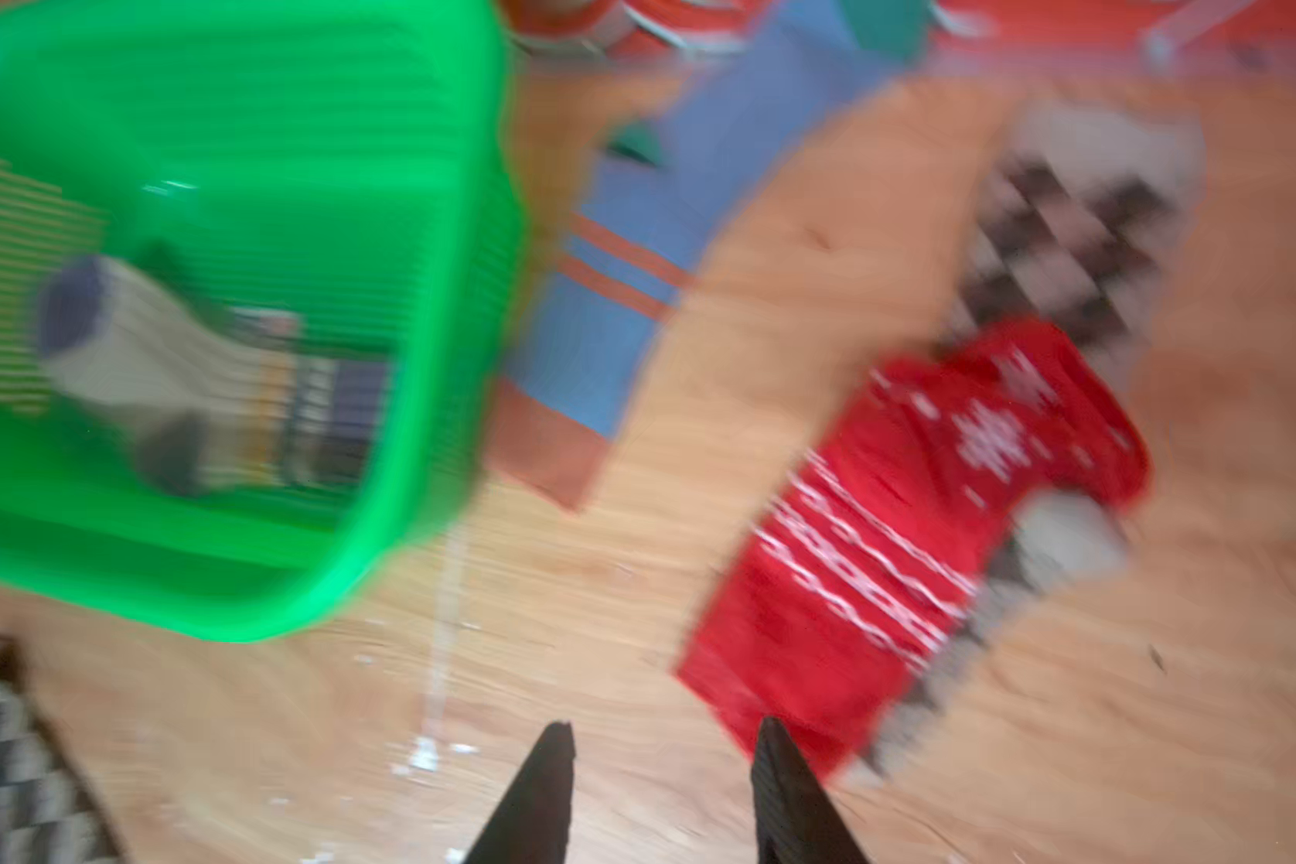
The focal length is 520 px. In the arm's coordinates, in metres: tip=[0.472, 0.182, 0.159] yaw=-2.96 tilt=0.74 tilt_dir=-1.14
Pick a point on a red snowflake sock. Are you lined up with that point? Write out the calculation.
Red snowflake sock: pixel (853, 582)
Going straight down, the gripper lands at: (733, 667)
Gap right in the picture ≈ 0.050 m
Gap up in the picture ≈ 0.032 m
Picture right, in the arm's axes = (cos(yaw), sin(yaw)) = (cos(-2.96), sin(-2.96)) = (-0.984, -0.181)
Picture up, in the arm's axes = (-sin(yaw), cos(yaw)) = (0.181, -0.984)
Move = gap right * picture right + gap up * picture up = 0.050 * (-0.984, -0.181) + 0.032 * (0.181, -0.984) = (-0.043, -0.041) m
New position = tip + move = (0.472, 0.182) + (-0.043, -0.041) = (0.429, 0.141) m
Length of the move = sqrt((-0.043)^2 + (-0.041)^2) = 0.059 m
Lined up (within 0.02 m)? 0.059 >= 0.02, so no
